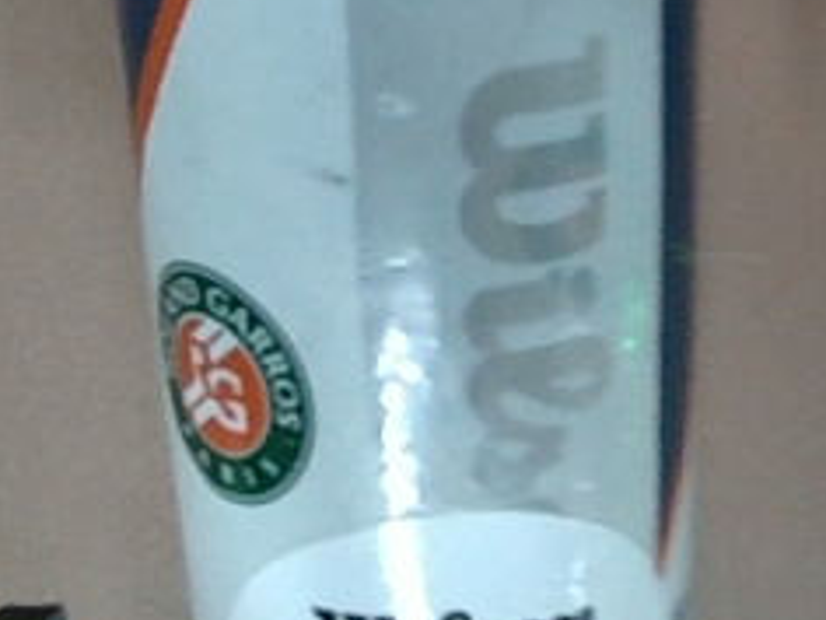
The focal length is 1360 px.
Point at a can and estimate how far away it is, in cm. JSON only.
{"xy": [421, 208], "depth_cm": 14.7}
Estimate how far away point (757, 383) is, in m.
0.239
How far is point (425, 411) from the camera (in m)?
0.155
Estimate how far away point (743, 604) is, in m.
0.253
